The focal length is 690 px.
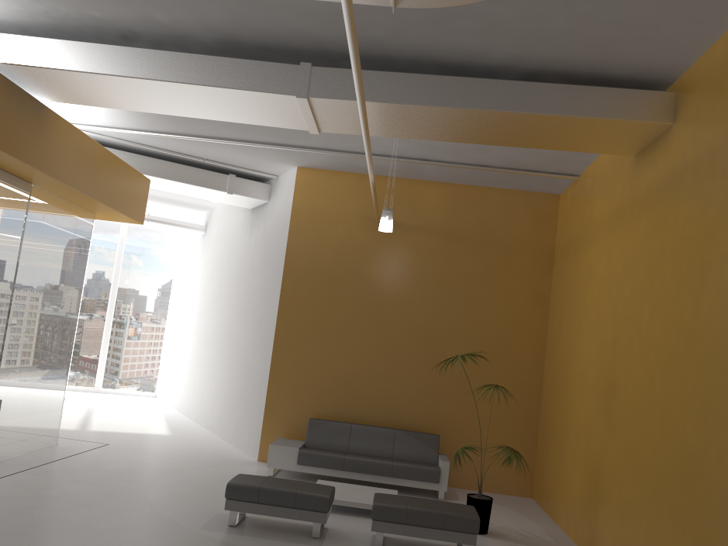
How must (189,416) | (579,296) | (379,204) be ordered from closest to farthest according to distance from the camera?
(579,296) → (379,204) → (189,416)

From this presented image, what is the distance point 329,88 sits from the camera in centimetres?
622

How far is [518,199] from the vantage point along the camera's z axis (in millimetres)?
10450

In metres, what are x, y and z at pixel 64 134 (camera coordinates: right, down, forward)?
(-3.41, -1.57, 7.80)

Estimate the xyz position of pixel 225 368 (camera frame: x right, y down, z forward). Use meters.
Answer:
(-2.50, 1.73, 12.39)

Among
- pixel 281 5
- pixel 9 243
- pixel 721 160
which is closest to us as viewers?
pixel 721 160

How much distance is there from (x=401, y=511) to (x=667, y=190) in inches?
148

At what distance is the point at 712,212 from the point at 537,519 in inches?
196

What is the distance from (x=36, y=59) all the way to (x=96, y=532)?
14.1 ft

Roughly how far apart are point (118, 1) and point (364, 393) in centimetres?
634

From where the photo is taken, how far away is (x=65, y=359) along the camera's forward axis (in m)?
9.46

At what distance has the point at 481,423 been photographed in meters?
10.1

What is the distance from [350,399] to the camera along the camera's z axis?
1021 centimetres

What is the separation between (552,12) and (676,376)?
2.96 metres

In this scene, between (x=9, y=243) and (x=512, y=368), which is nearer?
(x=9, y=243)

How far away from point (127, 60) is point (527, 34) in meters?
3.60

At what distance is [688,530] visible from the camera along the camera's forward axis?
4851mm

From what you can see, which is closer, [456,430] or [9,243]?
[9,243]

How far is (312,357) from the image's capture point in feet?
33.8

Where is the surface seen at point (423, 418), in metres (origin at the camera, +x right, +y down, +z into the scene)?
(0.88, 2.14, 10.13)

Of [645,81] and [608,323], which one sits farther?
[608,323]

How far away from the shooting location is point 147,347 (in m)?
17.3

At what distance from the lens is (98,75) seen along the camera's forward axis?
639 cm
